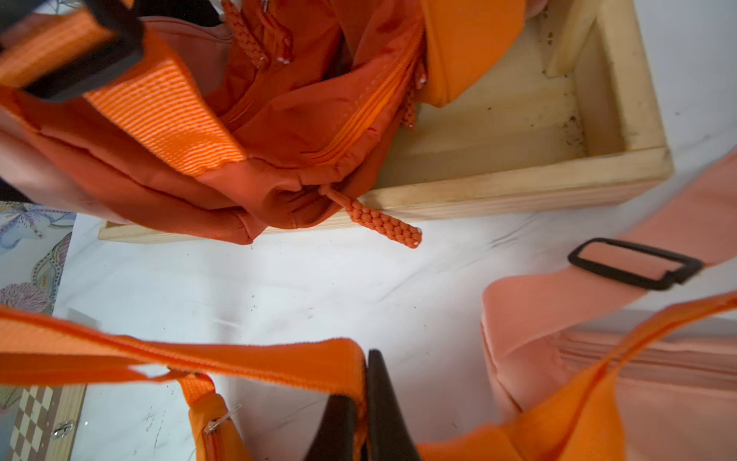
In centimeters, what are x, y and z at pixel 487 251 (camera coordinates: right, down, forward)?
(9.8, 2.1, 19.8)

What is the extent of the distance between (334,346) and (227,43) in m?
0.30

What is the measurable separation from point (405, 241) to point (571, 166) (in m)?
0.10

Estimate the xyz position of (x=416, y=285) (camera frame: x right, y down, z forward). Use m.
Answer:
(0.048, 0.050, 0.216)

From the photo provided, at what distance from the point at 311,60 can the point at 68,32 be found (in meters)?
0.17

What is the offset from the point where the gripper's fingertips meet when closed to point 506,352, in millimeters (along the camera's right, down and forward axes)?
(66, 5, 23)

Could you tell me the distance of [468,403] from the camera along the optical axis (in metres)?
0.19

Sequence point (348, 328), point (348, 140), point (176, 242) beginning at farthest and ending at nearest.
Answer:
point (176, 242) > point (348, 328) > point (348, 140)

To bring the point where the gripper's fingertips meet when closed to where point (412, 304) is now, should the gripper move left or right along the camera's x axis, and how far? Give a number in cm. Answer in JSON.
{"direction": "right", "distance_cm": 4.3}

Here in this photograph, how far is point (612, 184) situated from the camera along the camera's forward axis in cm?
14.0

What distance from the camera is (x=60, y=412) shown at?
0.37m

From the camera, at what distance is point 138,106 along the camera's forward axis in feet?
0.28

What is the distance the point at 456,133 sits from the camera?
0.701 feet

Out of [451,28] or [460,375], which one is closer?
[451,28]

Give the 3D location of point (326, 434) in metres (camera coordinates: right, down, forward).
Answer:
(-0.008, 0.047, 0.061)

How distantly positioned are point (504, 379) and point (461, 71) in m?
0.13

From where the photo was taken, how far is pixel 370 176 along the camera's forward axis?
0.609 feet

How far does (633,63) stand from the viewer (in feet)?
0.45

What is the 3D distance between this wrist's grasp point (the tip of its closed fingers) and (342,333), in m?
0.15

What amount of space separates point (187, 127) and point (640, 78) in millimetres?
218

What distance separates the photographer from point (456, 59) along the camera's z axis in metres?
0.11

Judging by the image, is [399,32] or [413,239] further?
[413,239]

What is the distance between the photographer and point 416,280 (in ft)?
0.71

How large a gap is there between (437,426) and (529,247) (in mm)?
141

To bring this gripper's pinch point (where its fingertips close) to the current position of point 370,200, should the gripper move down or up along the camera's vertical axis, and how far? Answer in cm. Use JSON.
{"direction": "up", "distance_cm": 6.5}

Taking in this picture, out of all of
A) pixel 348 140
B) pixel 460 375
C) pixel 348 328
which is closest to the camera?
pixel 348 140

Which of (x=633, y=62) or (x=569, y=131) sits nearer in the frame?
(x=633, y=62)
